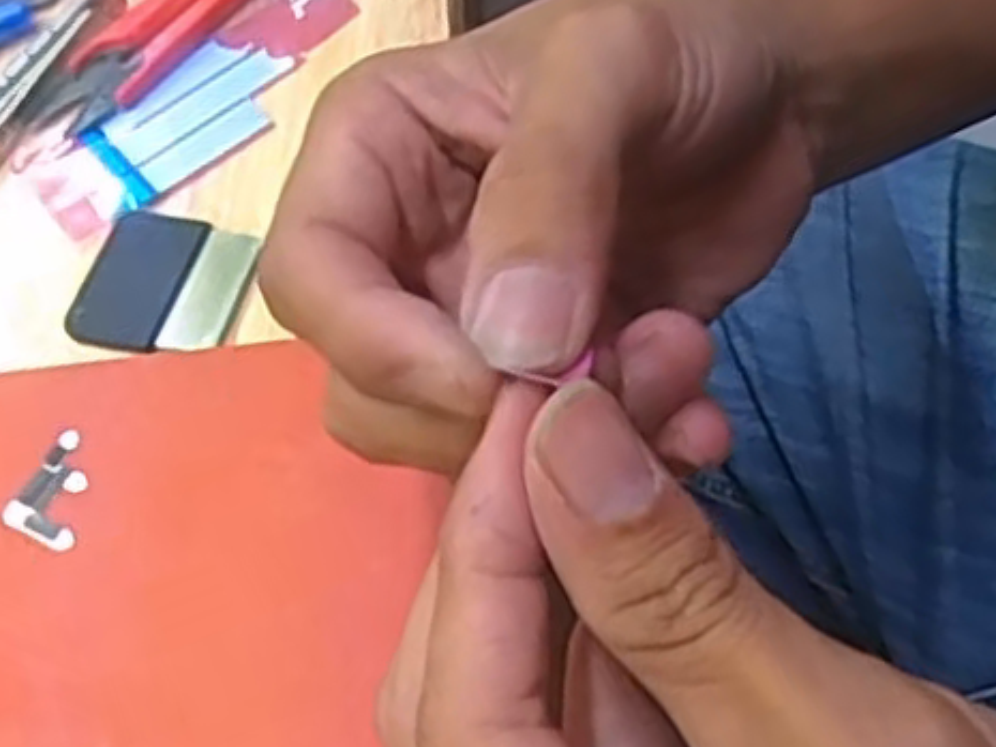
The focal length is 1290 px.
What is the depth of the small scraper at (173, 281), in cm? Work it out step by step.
Edges: (81, 284), (251, 284)
Real size: about 4.3 cm
Size in the image = 251 - 81 = 170 px
Distance from the camera = focal length * real size / size in the image = 1290 * 4.3 / 170 = 32.6 cm
